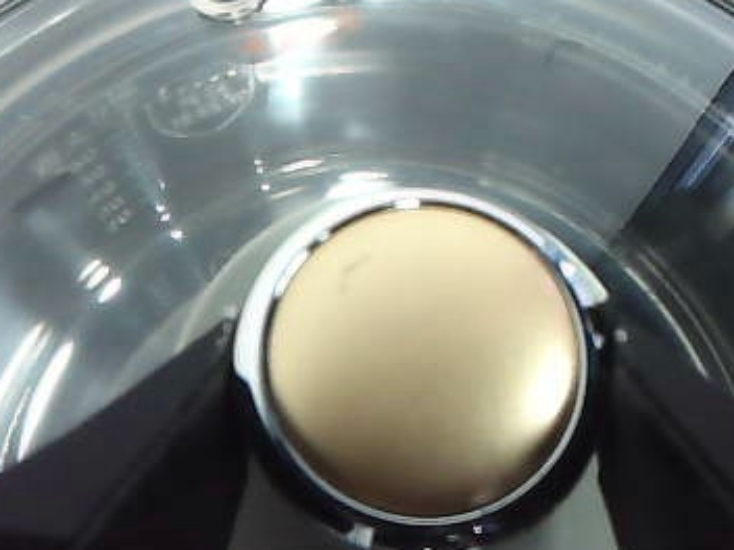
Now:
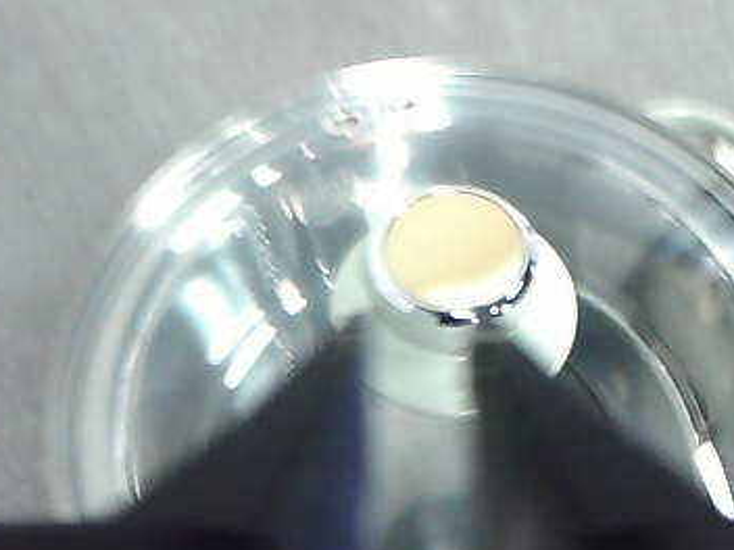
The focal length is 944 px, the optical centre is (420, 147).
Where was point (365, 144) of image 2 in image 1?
[262, 31]
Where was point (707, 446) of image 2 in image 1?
out of view
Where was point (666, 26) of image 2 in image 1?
out of view
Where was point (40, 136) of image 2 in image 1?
out of view
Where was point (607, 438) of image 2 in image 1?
on the gripper
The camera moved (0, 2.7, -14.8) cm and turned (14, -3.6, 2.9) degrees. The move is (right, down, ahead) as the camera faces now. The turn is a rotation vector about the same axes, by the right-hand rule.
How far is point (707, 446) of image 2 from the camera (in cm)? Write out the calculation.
In image 1: out of view, so can't triangulate
Depth by eye: about 35.0 cm
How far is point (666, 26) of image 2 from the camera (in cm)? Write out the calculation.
In image 1: out of view, so can't triangulate
Depth by eye: about 59.1 cm
